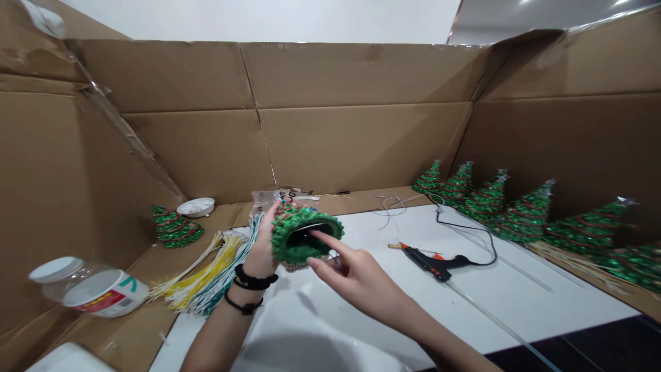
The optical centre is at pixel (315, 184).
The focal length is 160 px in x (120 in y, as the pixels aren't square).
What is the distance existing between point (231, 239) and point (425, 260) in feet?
1.644

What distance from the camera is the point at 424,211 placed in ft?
1.929

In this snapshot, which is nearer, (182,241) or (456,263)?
(456,263)

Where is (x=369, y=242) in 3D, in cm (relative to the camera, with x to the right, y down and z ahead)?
(15.5, 22.1, 46.3)

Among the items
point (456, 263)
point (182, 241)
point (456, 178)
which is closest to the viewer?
point (456, 263)

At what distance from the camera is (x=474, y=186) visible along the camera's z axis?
2.197ft

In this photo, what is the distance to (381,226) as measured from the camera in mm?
525

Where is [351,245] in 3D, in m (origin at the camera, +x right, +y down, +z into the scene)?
(0.102, 0.230, 0.458)

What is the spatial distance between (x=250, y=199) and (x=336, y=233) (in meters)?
0.545

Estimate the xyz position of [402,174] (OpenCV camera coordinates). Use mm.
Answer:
(393, -59, 732)

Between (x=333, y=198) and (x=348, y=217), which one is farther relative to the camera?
(x=333, y=198)

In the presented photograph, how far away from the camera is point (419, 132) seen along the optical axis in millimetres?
629

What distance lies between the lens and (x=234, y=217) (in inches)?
23.29

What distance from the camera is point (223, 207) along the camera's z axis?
64.6cm

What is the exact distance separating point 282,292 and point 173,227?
1.198 ft

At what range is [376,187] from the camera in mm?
752

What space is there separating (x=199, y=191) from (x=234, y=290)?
0.524 m

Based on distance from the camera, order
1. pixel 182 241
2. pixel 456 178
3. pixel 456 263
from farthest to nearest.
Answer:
pixel 456 178
pixel 182 241
pixel 456 263

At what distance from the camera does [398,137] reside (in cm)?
63.2

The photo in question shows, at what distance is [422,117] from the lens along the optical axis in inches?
23.33

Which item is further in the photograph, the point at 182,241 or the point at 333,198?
the point at 333,198

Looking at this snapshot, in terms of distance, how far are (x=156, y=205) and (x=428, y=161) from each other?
984 mm

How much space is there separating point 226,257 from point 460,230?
2.221 ft
